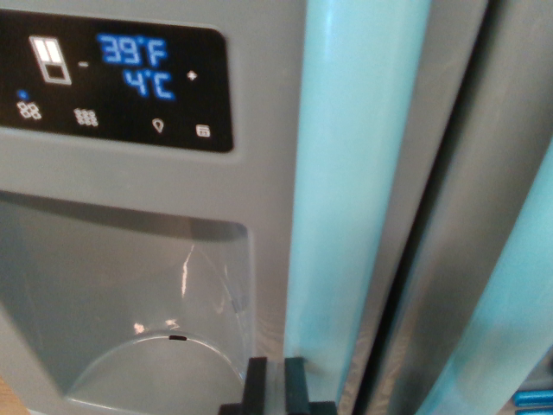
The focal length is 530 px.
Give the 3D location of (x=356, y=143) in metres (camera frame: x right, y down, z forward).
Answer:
(0.016, -0.015, 0.114)

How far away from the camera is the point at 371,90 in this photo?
10.8 centimetres

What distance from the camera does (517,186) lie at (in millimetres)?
130

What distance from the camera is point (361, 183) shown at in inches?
4.70

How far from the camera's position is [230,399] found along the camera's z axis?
0.335m

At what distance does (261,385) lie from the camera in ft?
0.427

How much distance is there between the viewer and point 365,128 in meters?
0.112

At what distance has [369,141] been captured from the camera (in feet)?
0.374

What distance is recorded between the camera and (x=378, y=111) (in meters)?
0.111

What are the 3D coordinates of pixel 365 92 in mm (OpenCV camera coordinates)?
(17, -25, 108)

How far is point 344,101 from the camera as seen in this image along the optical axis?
11.0 cm
